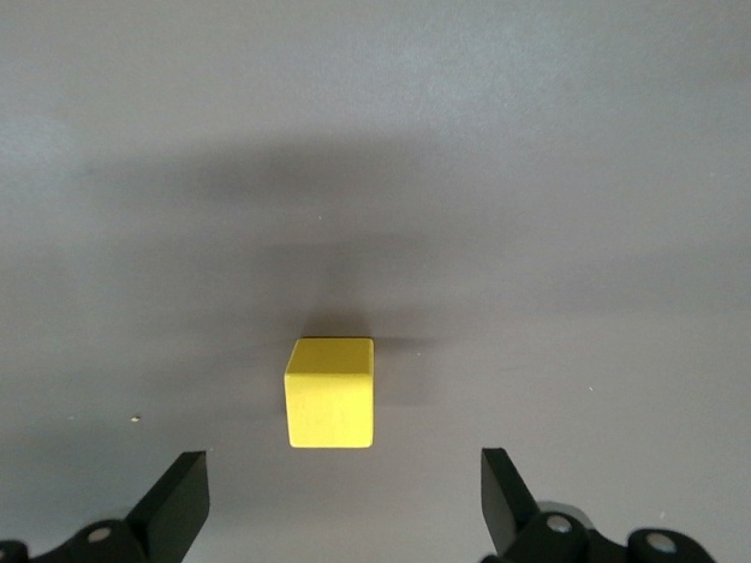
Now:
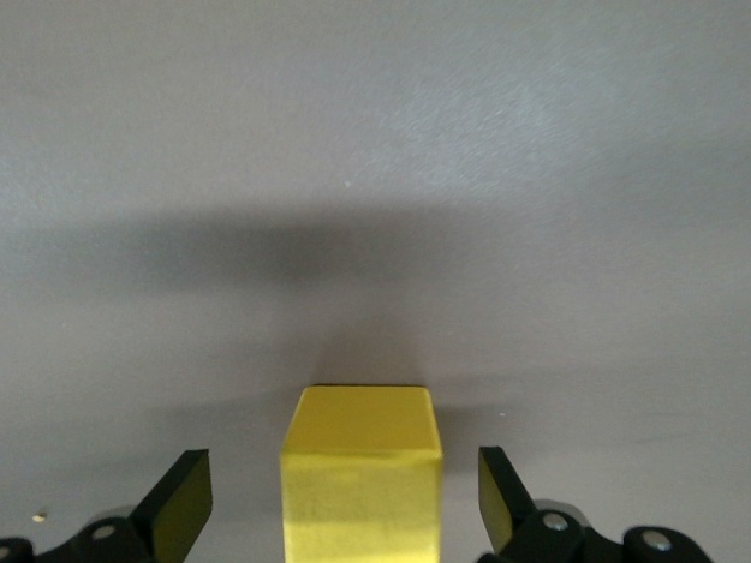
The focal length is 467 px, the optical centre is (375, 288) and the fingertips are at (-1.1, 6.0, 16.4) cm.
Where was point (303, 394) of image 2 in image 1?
[296, 344]
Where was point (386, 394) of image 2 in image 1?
[346, 341]
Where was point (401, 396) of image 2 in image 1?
[355, 343]
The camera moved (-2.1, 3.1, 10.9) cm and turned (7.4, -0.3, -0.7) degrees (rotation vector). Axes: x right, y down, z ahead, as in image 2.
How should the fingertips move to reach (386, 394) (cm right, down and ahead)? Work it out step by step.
In image 1: (346, 341)
Lens distortion: small
With the camera's turn undone = (346, 341) rotated by (-7.4, 0.3, 0.7) degrees = (347, 403)
Shift in x = 347 - 386 = -39 px
Pixels from centre = 347 - 375 = -28 px
Depth = (focal length * move right - pixels from centre * move ahead) / shift = (467 * (-2.1) - (-28) * 10.9) / (-39) = (-980.7 - (-305.2)) / (-39) = -675.5 / (-39) = 17.3 cm
Right of the camera = (x - centre x) * depth / focal length = (386 - 375) * 17.3 / 467 = 0.4 cm
Down from the camera = (y - centre y) * depth / focal length = (394 - 288) * 17.3 / 467 = 3.9 cm
From the fingertips = (right, down, depth) - fingertips = (0.4, 3.9, 17.3) - (-1.1, 6.0, 16.4) = (1.5, -2.1, 0.9) cm
If I closed now, would that point be between the fingertips? no
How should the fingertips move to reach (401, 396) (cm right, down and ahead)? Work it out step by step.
In image 1: (355, 343)
Lens distortion: small
With the camera's turn undone = (355, 343) rotated by (-7.4, 0.3, 0.7) degrees = (356, 405)
Shift in x = 356 - 401 = -45 px
Pixels from centre = 356 - 375 = -19 px
Depth = (focal length * move right - pixels from centre * move ahead) / shift = (467 * (-2.1) - (-19) * 10.9) / (-45) = (-980.7 - (-207.1)) / (-45) = -773.6 / (-45) = 17.2 cm
Right of the camera = (x - centre x) * depth / focal length = (401 - 375) * 17.2 / 467 = 1.0 cm
Down from the camera = (y - centre y) * depth / focal length = (396 - 288) * 17.2 / 467 = 4.0 cm
From the fingertips = (right, down, depth) - fingertips = (1.0, 4.0, 17.2) - (-1.1, 6.0, 16.4) = (2.1, -2.0, 0.8) cm
If I closed now, would that point be between the fingertips? no
